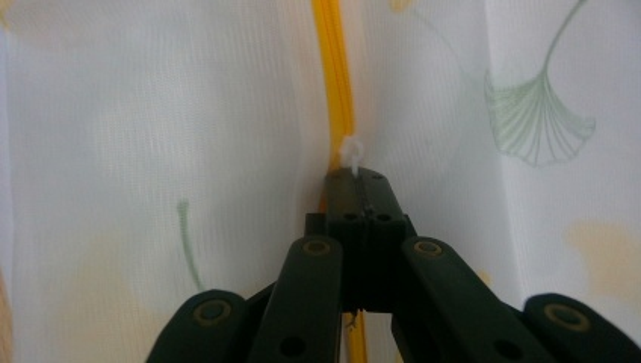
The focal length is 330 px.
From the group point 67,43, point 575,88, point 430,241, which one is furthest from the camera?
point 575,88

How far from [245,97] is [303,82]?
1.7 cm

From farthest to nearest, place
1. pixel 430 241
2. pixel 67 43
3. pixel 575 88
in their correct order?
pixel 575 88 → pixel 67 43 → pixel 430 241

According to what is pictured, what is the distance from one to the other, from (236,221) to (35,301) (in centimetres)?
6.8

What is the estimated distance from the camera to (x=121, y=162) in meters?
0.106

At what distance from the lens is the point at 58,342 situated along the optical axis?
0.337 ft

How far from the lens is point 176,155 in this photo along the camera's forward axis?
11.1 centimetres

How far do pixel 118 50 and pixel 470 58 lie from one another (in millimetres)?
122

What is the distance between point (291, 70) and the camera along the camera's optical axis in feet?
0.309

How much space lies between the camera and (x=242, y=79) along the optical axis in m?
0.092

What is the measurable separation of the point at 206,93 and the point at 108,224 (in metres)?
0.054

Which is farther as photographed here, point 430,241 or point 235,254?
point 235,254

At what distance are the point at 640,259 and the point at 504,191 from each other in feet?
0.249

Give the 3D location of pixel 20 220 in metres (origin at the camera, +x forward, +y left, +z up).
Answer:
(0.098, 0.090, -0.012)

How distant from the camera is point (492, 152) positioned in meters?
0.128

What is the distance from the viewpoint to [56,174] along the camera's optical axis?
10.0 centimetres

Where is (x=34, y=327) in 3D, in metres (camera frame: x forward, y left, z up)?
(0.101, 0.088, -0.045)

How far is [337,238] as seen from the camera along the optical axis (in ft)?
0.253

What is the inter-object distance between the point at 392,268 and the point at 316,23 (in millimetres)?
70

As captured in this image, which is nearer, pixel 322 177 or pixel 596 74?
pixel 322 177

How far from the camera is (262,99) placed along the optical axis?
9.4 cm

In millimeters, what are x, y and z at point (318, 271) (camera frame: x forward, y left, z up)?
(63, 0, -17)
